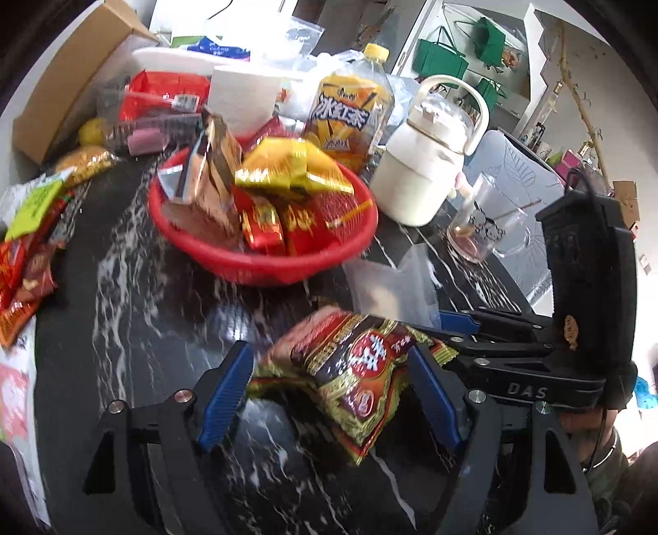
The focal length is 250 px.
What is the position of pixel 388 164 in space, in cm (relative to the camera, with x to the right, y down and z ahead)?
(7.1, -13.2, 26.7)

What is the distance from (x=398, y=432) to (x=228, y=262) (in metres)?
0.152

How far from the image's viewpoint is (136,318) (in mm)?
135

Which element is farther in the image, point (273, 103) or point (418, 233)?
point (418, 233)

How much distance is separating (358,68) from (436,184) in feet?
0.574

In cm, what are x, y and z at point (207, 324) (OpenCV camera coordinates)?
(-8.0, 3.1, 15.3)

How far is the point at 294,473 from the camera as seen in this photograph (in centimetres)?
11.1

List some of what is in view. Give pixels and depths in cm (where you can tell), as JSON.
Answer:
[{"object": "glass cup", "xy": [485, 231]}, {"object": "red basket", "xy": [267, 264], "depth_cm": 12.6}, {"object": "handle", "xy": [483, 118], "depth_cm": 18.9}, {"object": "dark marble table", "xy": [165, 329], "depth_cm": 13.9}, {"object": "iced tea bottle", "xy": [350, 111], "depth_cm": 25.8}, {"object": "white paper roll", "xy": [243, 95], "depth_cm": 18.6}]

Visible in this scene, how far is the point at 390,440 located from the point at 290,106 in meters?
0.537

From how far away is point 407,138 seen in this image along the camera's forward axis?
23.8 centimetres

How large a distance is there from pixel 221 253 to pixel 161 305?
75 millimetres

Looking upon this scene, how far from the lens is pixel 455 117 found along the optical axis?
0.216 metres

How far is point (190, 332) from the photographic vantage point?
0.145 metres

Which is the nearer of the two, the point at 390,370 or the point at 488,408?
the point at 488,408

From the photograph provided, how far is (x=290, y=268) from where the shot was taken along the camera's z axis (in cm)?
13.2

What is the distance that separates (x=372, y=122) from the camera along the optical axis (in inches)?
10.33

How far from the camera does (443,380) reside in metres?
0.080

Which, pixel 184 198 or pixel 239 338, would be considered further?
pixel 239 338
